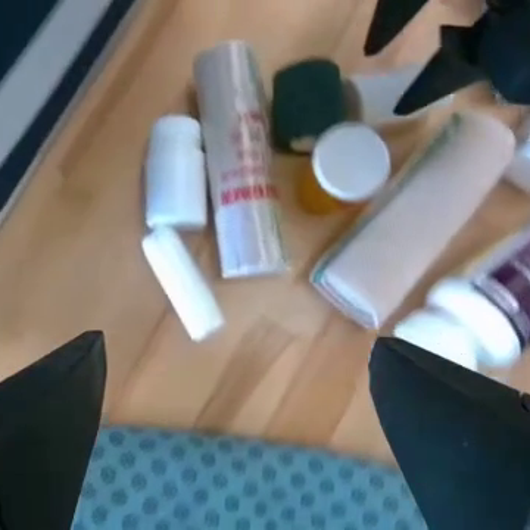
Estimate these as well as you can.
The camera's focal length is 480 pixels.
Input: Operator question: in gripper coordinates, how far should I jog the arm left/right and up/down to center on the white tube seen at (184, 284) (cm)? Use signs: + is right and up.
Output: [-2, -6]
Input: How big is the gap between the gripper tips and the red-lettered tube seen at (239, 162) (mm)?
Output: 215
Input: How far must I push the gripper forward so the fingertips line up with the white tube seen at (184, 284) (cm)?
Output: 20
